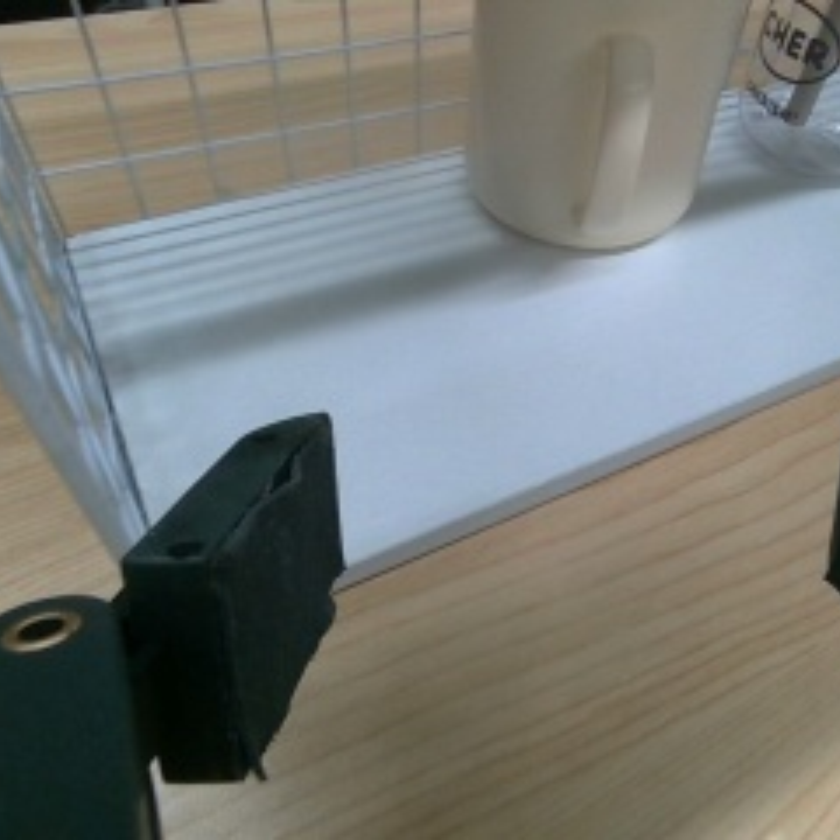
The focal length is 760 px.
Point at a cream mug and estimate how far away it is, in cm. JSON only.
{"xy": [600, 71], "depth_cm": 20.8}
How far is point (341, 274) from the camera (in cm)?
24.7
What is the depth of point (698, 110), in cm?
23.1
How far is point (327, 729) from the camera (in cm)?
17.1
